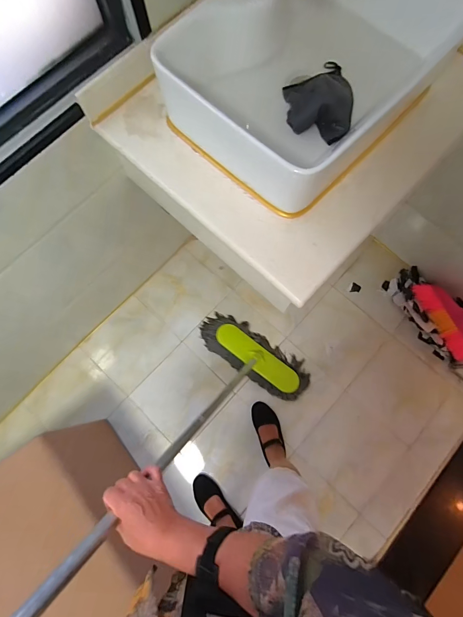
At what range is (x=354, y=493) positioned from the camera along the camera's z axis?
112.5cm

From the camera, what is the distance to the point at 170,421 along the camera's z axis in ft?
3.966

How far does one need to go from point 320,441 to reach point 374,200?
93.0 cm

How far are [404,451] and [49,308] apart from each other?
133.4cm

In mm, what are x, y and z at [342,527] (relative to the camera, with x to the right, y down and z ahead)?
(379, 750, 1077)

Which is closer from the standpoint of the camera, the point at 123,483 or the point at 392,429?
the point at 123,483

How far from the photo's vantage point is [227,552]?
39.3 centimetres

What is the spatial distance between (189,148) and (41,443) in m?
0.789

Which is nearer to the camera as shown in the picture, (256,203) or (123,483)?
(123,483)

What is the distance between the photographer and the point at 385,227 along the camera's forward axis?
1388 millimetres

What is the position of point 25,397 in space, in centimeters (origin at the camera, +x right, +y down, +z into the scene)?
(-79.9, 34.4, 121.6)

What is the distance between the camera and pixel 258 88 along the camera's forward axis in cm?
61.2

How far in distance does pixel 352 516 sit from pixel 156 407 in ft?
2.629

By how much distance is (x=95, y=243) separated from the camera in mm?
922

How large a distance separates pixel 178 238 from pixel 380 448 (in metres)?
1.122

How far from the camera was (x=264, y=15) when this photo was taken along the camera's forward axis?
1.907 feet

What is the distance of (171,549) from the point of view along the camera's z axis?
420 mm

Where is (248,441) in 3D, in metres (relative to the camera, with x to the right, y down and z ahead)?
(0.064, 0.499, 1.181)

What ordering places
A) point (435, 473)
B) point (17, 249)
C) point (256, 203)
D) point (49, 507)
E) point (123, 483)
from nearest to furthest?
point (123, 483) → point (256, 203) → point (17, 249) → point (49, 507) → point (435, 473)

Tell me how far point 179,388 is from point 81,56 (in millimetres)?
1027

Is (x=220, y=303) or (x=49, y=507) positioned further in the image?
(x=220, y=303)

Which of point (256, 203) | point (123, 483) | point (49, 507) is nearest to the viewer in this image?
point (123, 483)

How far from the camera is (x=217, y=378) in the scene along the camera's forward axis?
4.066 feet
